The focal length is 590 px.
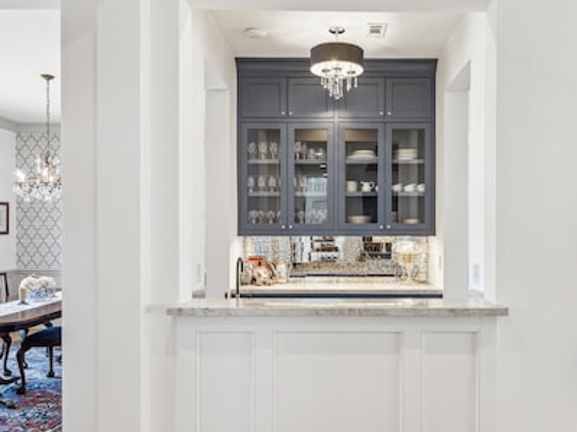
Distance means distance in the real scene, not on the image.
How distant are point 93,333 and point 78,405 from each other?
351mm

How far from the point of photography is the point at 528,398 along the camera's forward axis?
2651 mm

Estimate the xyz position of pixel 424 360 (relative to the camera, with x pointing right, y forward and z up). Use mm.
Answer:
(643, 2731, -684)

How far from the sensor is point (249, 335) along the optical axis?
2.81 meters

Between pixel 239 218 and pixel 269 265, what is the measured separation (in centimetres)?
63

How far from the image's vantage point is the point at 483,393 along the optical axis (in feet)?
8.78

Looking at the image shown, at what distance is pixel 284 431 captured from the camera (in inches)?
109

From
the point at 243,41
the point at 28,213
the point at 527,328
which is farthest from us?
the point at 28,213

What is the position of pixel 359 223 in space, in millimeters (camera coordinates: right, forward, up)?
(603, 4997, -63)

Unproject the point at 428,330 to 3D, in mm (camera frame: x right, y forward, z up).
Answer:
(662, 2729, -539)

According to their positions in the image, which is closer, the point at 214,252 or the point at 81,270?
the point at 81,270

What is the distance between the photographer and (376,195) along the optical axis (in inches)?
197

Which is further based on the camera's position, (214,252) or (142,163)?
(214,252)

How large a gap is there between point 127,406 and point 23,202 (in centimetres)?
680

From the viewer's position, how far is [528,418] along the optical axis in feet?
8.69

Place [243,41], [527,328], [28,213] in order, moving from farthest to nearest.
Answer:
[28,213] > [243,41] > [527,328]

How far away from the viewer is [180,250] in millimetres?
2853

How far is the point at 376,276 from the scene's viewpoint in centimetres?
540

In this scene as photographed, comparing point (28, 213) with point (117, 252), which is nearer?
point (117, 252)

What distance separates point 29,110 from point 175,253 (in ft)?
18.8

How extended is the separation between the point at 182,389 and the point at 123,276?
0.60 m

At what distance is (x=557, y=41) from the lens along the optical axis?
8.90 ft

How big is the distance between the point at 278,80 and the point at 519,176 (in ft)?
8.84
